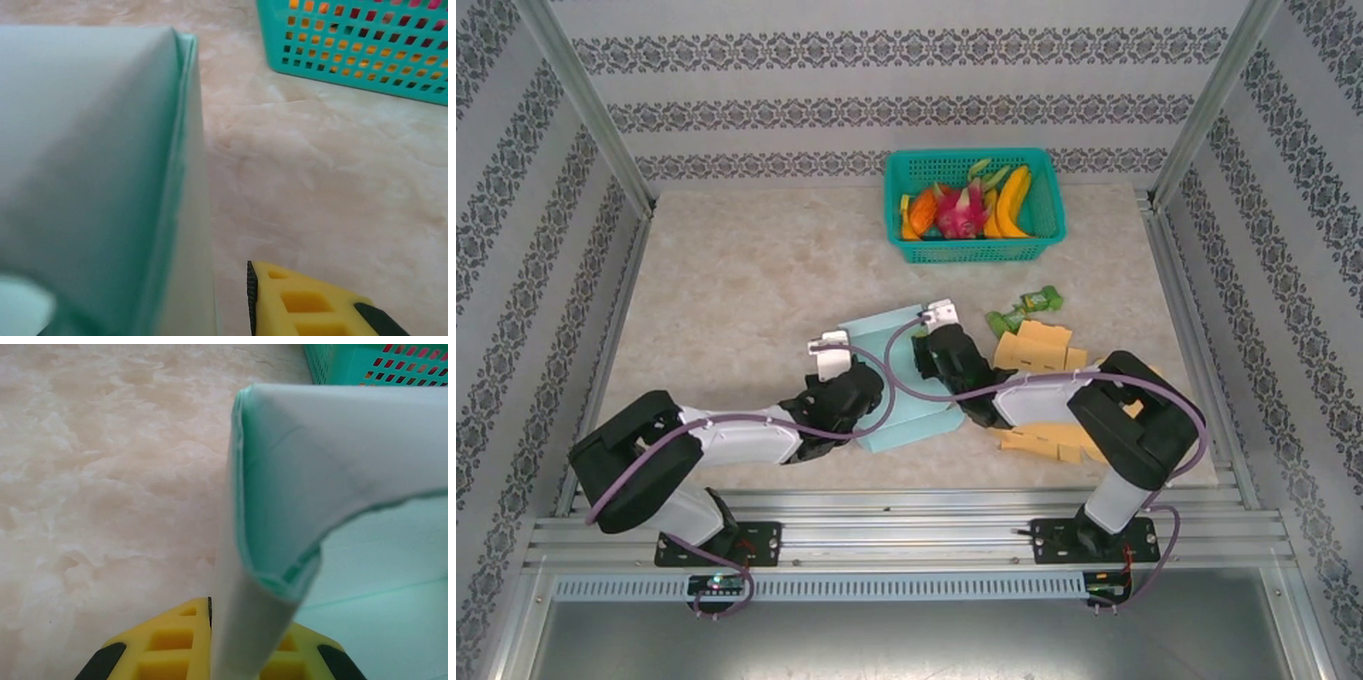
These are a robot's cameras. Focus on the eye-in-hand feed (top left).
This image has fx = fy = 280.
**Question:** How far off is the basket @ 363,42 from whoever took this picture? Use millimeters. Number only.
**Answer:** 204

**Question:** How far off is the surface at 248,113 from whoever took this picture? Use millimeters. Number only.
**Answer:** 237

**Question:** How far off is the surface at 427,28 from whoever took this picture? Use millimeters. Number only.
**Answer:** 180

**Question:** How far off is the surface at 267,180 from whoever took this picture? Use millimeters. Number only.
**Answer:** 198

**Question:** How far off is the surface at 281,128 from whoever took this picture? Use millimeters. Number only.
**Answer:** 226

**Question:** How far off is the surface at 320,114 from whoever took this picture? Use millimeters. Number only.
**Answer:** 235

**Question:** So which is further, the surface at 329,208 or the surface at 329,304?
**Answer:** surface at 329,208

